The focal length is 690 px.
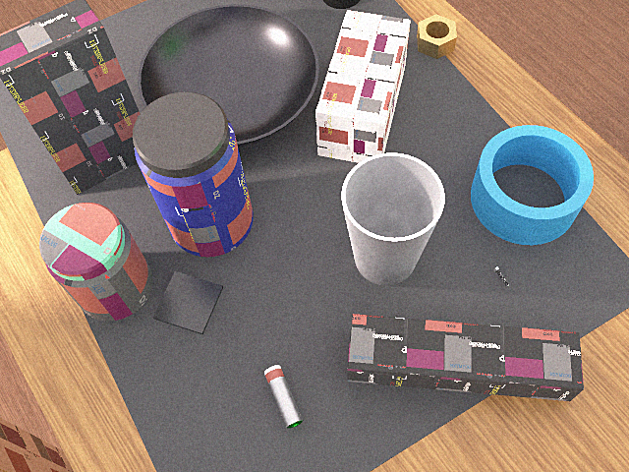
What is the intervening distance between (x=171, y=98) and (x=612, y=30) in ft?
5.78

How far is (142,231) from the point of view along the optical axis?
2.132 feet

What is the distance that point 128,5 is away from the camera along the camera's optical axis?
2.06 meters

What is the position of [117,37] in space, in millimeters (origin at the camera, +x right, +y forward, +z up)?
(-218, 765, 219)

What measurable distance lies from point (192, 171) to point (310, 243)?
16.2 cm

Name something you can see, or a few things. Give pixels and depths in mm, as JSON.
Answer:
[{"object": "box", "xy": [362, 87], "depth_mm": 632}, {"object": "tile", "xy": [188, 302], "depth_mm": 611}, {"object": "jar", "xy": [96, 261], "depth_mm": 526}]

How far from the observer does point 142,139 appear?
1.701 feet

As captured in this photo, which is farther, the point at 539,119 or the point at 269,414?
the point at 539,119

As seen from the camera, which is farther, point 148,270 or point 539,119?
point 539,119

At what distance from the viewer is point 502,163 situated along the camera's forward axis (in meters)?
0.66

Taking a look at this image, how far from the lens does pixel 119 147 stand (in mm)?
652

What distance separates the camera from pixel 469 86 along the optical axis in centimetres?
71.6

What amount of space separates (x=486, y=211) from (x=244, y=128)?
0.826ft

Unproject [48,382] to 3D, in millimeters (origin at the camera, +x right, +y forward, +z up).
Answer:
(-226, 588, -124)

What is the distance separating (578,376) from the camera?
0.53 m

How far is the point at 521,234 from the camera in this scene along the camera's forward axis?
2.014 ft

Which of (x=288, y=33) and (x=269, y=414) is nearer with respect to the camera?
(x=269, y=414)

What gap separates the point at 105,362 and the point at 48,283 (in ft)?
0.32
